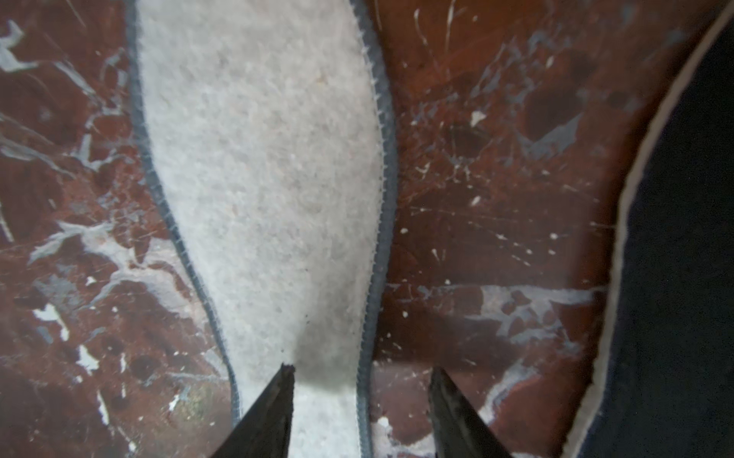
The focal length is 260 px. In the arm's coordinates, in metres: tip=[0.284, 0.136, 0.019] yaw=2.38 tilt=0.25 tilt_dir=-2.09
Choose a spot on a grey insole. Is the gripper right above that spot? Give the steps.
Grey insole: at (269, 178)
Spot straight below the gripper: (361, 357)
Error right in the image ≈ -0.031 m
Error up in the image ≈ 0.067 m
Image right, in the arm's axes = (cos(yaw), sin(yaw)) = (cos(2.38), sin(2.38)) = (-0.724, 0.690)
Image up, in the arm's axes = (-sin(yaw), cos(yaw)) = (-0.690, -0.724)
Move = error right * image right + error up * image up = -0.031 * (-0.724, 0.690) + 0.067 * (-0.690, -0.724) = (-0.024, -0.070) m
Goal = tip + move = (0.284, 0.136) + (-0.024, -0.070) = (0.260, 0.066) m
Distance to move = sqrt((-0.024)^2 + (-0.070)^2) = 0.074 m
Lined up (within 0.02 m)? 0.074 >= 0.02, so no
